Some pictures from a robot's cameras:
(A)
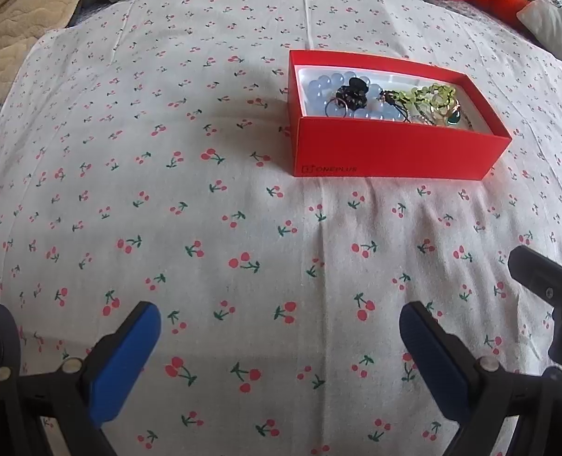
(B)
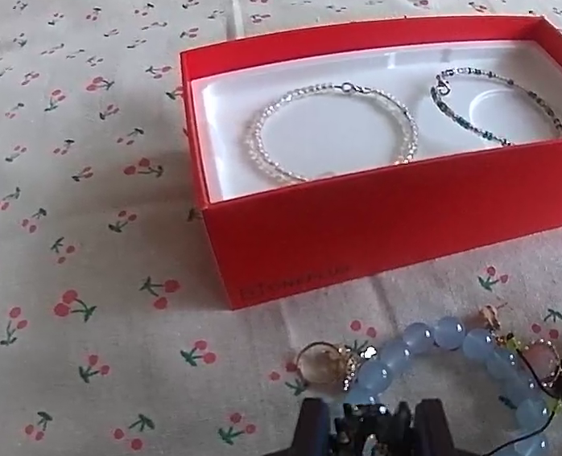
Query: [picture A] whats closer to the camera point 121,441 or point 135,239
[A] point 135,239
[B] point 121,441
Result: [B]
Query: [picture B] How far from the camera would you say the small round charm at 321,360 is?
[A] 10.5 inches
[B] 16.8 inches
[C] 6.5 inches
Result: [C]
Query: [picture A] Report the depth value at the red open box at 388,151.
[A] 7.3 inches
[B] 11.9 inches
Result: [A]
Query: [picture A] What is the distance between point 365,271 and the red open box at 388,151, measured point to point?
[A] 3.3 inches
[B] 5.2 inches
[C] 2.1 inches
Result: [A]
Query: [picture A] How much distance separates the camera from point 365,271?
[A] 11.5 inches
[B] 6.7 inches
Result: [B]
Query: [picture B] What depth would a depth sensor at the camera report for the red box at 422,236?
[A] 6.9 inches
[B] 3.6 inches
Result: [A]
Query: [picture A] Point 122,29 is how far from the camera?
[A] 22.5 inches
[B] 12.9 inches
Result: [B]
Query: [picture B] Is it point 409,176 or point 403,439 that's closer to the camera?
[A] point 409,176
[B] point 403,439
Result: [B]
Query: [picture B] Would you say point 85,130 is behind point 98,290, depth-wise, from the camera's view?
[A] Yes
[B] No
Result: [A]
